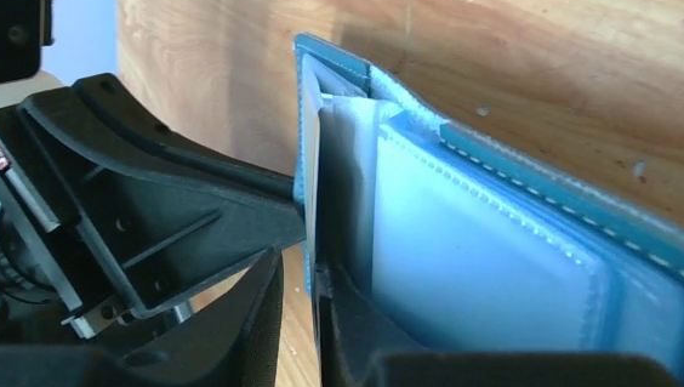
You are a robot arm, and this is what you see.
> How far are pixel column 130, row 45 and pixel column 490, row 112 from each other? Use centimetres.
They're about 49.1 cm apart.
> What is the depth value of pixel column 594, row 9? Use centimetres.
Close to 9.9 cm.
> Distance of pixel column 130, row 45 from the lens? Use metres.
Close to 0.524 m.
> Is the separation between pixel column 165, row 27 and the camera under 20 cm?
No
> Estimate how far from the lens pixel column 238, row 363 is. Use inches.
The camera is 2.9 in from pixel column 238, row 363.
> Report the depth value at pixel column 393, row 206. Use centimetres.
I'd say 12.6 cm.
